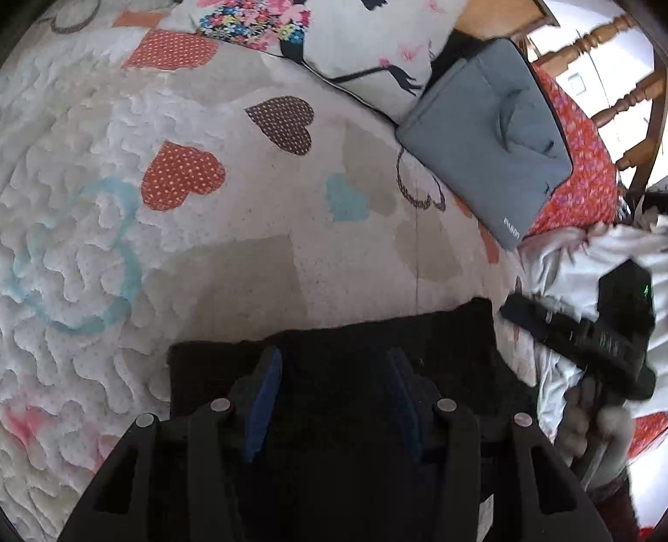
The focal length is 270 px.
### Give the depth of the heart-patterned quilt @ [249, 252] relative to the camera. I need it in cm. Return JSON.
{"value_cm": 16}

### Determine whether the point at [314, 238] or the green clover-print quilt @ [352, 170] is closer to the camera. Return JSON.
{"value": null}

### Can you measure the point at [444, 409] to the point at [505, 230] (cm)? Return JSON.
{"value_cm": 52}

